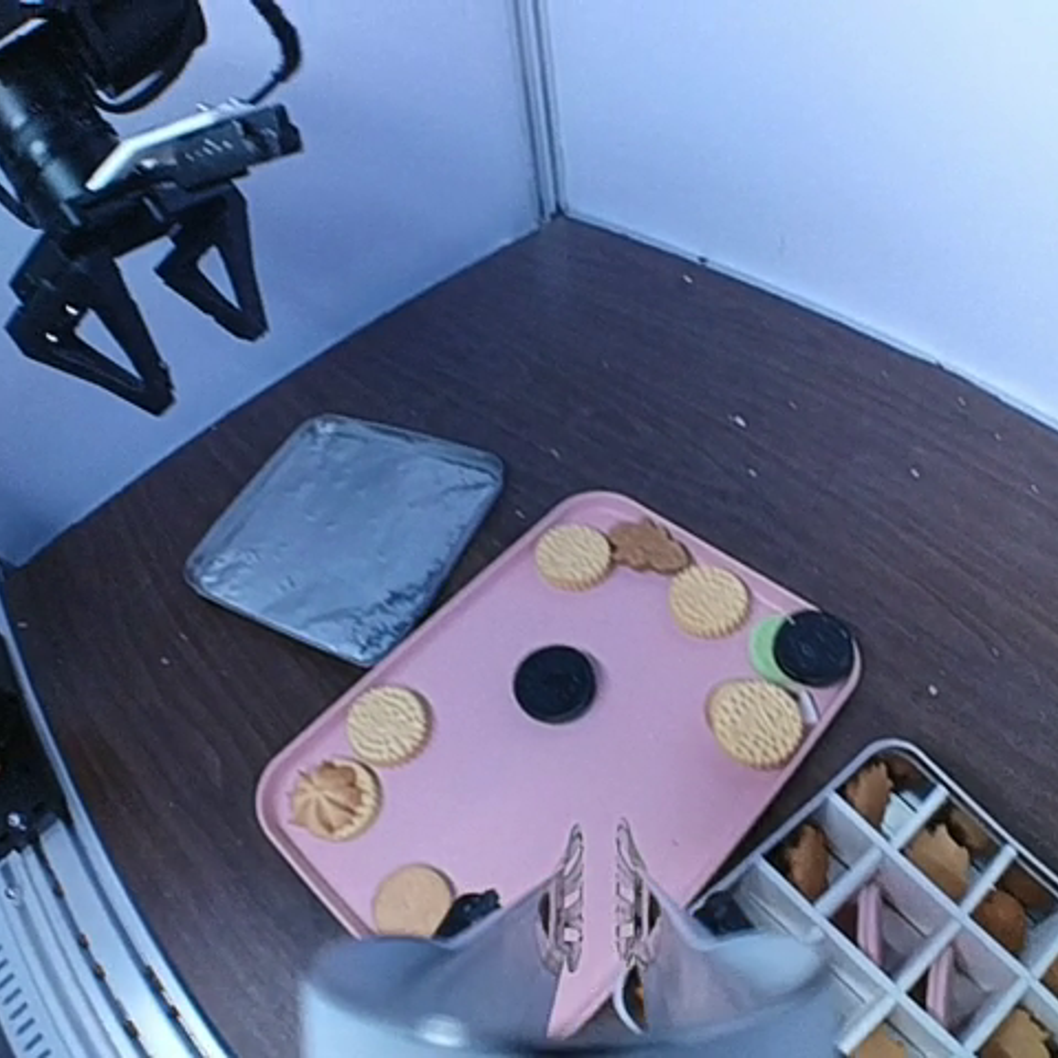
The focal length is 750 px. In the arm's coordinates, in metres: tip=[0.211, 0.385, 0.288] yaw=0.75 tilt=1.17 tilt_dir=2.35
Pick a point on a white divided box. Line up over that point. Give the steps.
White divided box: at (970, 926)
Going straight down, the gripper lands at: (640, 1042)
Offset right in the picture ~ 0.149 m
Offset up in the picture ~ 0.029 m
Picture right, in the arm's axes = (cos(yaw), sin(yaw)) = (cos(0.75), sin(0.75)) = (0.732, 0.682)
Picture up, in the arm's axes = (-sin(yaw), cos(yaw)) = (-0.682, 0.732)
Move = offset right * picture right + offset up * picture up = 0.149 * (0.732, 0.682) + 0.029 * (-0.682, 0.732) = (0.089, 0.123) m
New position = tip + move = (0.211, 0.385) + (0.089, 0.123) = (0.300, 0.508) m
Distance to move = sqrt(0.089**2 + 0.123**2) = 0.152 m
Lined up before the move (within 0.02 m)? 0.152 >= 0.02, so no
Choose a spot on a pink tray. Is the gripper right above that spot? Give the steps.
Pink tray: at (596, 772)
Going straight down, the gripper lands at: (640, 1042)
Offset right in the picture ~ -0.019 m
Offset up in the picture ~ 0.143 m
Picture right, in the arm's axes = (cos(yaw), sin(yaw)) = (cos(0.75), sin(0.75)) = (0.732, 0.682)
Picture up, in the arm's axes = (-sin(yaw), cos(yaw)) = (-0.682, 0.732)
Move = offset right * picture right + offset up * picture up = -0.019 * (0.732, 0.682) + 0.143 * (-0.682, 0.732) = (-0.111, 0.092) m
New position = tip + move = (0.211, 0.385) + (-0.111, 0.092) = (0.100, 0.477) m
Distance to move = sqrt((-0.111)**2 + 0.092**2) = 0.144 m
Lined up (within 0.02 m)? 0.144 >= 0.02, so no
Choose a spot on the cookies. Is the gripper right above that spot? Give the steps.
Cookies: at (391, 724)
Going straight down, the gripper lands at: (640, 1042)
Offset right in the picture ~ -0.131 m
Offset up in the picture ~ 0.169 m
Picture right, in the arm's axes = (cos(yaw), sin(yaw)) = (cos(0.75), sin(0.75)) = (0.732, 0.682)
Picture up, in the arm's axes = (-sin(yaw), cos(yaw)) = (-0.682, 0.732)
Move = offset right * picture right + offset up * picture up = -0.131 * (0.732, 0.682) + 0.169 * (-0.682, 0.732) = (-0.211, 0.034) m
New position = tip + move = (0.211, 0.385) + (-0.211, 0.034) = (0.000, 0.419) m
Distance to move = sqrt((-0.211)**2 + 0.034**2) = 0.214 m
Lined up (within 0.02 m)? 0.214 >= 0.02, so no
